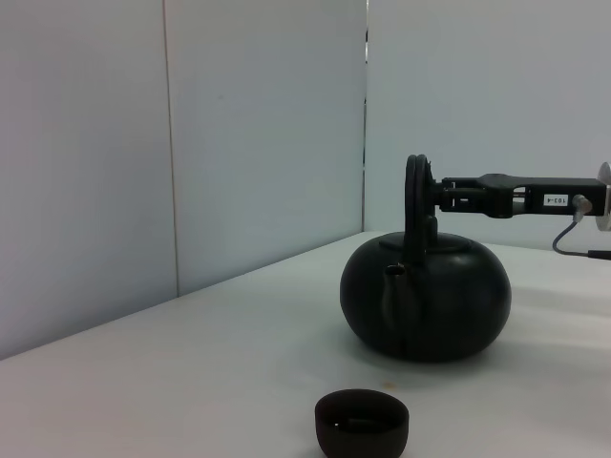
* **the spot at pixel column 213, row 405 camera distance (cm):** 38.6
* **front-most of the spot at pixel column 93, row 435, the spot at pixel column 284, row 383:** spot at pixel column 93, row 435
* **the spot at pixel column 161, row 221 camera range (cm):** 59.7
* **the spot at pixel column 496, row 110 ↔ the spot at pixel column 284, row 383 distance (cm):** 56.2
